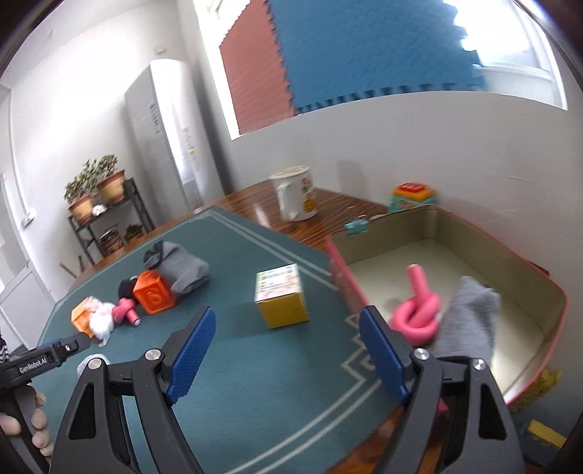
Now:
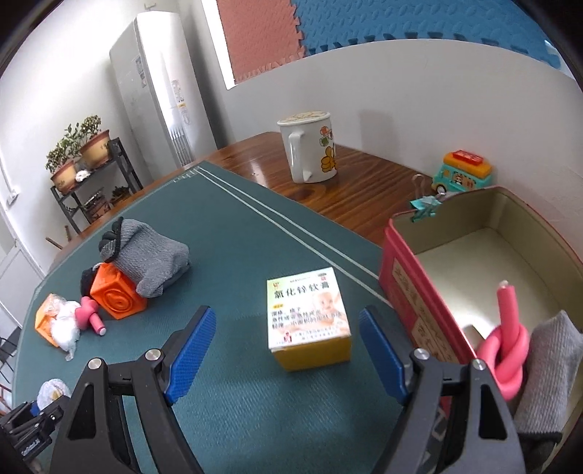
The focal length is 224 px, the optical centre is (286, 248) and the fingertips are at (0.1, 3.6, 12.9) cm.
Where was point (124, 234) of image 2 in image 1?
[165, 250]
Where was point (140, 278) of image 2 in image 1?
[175, 280]
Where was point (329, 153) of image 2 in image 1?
[310, 197]
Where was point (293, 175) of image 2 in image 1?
[283, 216]
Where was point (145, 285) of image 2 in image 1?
[178, 284]
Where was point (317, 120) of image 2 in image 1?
[299, 173]
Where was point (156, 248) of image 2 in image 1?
[187, 261]
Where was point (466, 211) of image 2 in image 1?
[400, 227]
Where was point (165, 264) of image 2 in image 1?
[193, 271]
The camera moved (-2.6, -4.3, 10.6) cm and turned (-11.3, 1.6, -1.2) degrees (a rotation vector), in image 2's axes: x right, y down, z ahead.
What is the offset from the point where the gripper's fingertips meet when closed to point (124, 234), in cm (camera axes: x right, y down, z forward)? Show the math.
Same point in image 1: (165, 250)
Lens distortion: too large to triangulate
Depth ≈ 17.6 cm
Right of the camera ≈ -15.8 cm
Down from the camera ≈ -1.4 cm
From the fingertips = (right, down, depth) − fingertips = (-15.8, -1.4, 17.6) − (0.1, 3.6, 12.9) = (-15.9, -5.0, 4.7) cm
Between the fingers? no
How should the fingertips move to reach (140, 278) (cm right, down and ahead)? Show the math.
Same point in image 1: (175, 280)
Lens distortion: large, but it has little effect on this depth
Without the rotation = (175, 280) rotated by (11.3, -1.6, 1.2) degrees = (168, 233)
Parallax in y = 233 − 278 = -45 px
Pixels from centre = 233 − 248 = -15 px
Depth = (focal length × move down − pixels from centre × move ahead) / parallax = (224 × (-4.3) − (-15) × 10.6) / (-45) = (-963.2 − (-159)) / (-45) = -804.2 / (-45) = 17.9 cm
Right of the camera ≈ -13.8 cm
Down from the camera ≈ 2.9 cm
From the fingertips = (right, down, depth) − fingertips = (-13.8, 2.9, 17.9) − (0.1, 3.6, 12.9) = (-13.9, -0.7, 5.0) cm
Between the fingers? no
